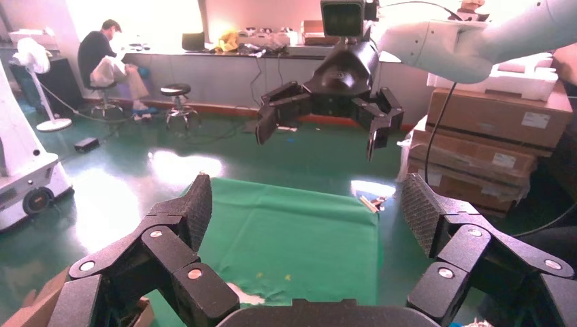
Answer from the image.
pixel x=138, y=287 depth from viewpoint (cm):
10.2
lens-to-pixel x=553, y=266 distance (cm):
9.1
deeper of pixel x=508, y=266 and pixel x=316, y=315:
pixel x=508, y=266
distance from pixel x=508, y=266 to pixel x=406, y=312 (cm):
5.0
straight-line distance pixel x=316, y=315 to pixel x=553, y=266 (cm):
7.8
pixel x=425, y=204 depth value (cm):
13.0
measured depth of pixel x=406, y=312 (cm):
7.2
